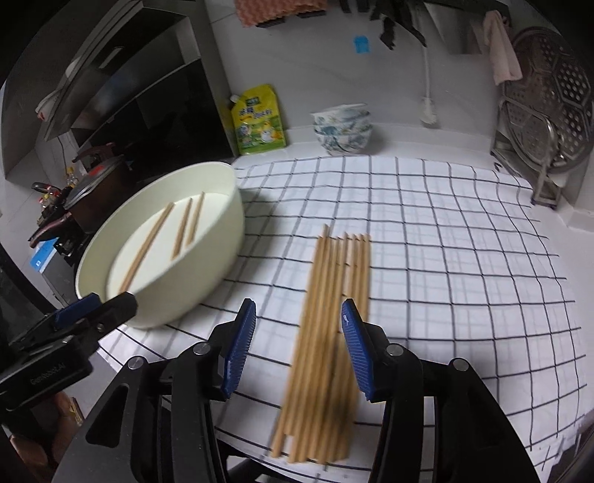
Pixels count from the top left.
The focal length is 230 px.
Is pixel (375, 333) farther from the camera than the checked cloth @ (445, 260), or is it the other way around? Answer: checked cloth @ (445, 260)
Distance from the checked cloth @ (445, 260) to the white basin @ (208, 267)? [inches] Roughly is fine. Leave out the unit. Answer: 10
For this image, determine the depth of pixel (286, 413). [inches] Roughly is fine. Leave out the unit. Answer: 6
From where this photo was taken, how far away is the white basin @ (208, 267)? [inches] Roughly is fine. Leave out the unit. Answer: 9
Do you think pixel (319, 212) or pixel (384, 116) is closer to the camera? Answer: pixel (319, 212)
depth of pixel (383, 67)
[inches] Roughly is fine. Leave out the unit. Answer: 14
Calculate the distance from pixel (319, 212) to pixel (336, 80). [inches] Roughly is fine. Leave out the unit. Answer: 14
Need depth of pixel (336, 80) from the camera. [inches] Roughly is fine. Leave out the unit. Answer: 16
